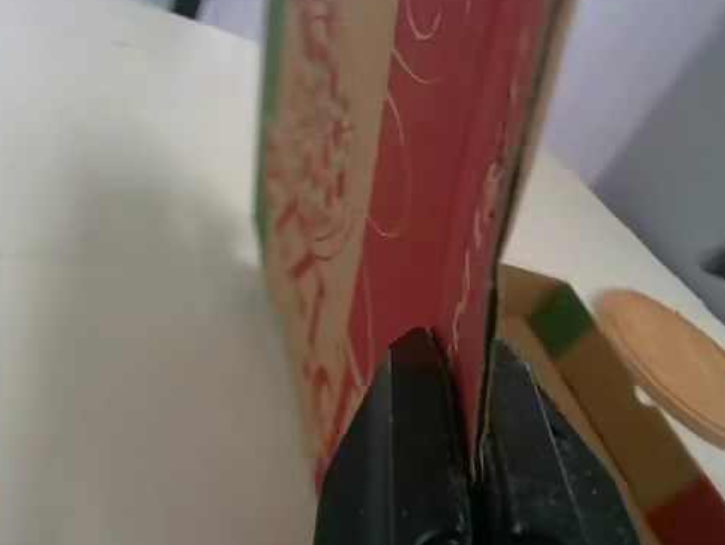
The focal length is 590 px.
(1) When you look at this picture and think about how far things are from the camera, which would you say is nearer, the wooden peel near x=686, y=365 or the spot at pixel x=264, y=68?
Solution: The spot at pixel x=264, y=68.
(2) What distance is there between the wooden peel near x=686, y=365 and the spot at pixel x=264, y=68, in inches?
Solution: 17.8 in.
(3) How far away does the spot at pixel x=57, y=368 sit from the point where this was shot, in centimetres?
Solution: 24.7 cm.
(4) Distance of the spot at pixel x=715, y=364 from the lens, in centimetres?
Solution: 54.3 cm.
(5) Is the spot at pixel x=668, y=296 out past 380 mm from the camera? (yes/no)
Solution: Yes.
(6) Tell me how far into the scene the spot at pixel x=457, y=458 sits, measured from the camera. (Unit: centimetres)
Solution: 6.4 cm.
